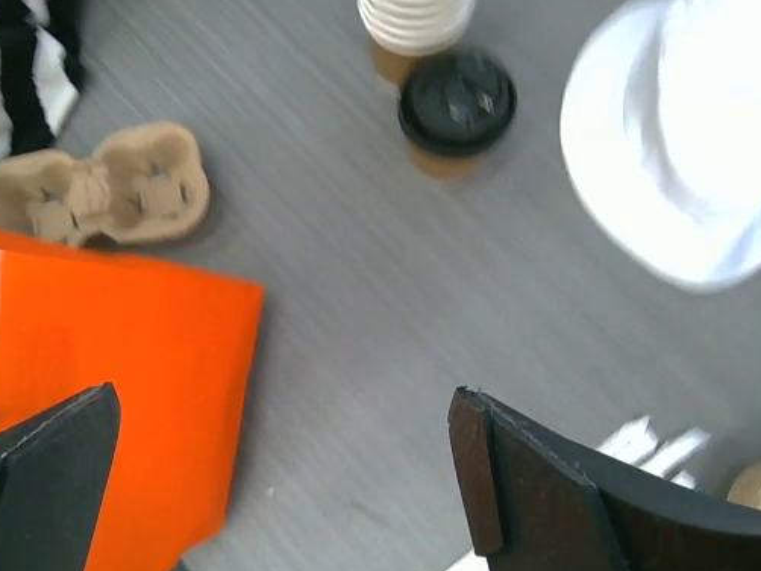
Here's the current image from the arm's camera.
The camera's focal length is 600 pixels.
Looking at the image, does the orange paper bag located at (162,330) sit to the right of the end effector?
no
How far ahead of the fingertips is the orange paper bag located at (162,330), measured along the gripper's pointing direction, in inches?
5.9 in
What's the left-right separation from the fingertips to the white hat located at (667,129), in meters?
0.275 m right
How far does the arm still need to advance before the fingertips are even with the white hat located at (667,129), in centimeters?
31.1 cm
